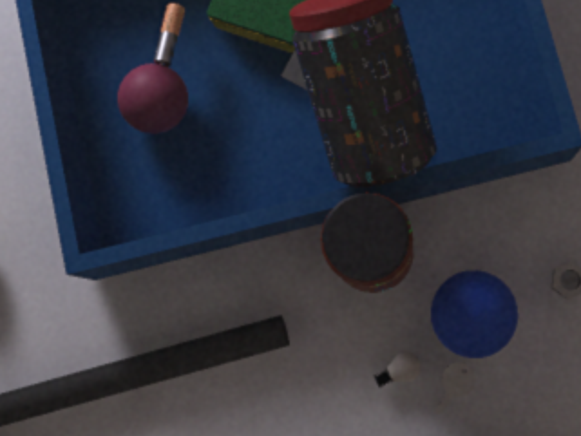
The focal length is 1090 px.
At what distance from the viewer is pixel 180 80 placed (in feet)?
2.892

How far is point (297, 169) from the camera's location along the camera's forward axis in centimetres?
90.0

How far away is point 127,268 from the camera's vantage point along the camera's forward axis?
88.6 centimetres

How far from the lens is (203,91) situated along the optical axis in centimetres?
91.7

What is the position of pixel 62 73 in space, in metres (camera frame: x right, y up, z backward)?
(-0.189, 0.121, -0.910)

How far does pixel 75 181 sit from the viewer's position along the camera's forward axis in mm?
873

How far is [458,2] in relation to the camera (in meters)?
0.900

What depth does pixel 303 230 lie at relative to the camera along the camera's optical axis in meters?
0.897

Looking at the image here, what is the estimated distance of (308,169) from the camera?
89.9 cm

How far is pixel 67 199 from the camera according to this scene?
84.4 cm

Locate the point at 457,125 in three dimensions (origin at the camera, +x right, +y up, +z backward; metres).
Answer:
(0.137, 0.076, -0.889)
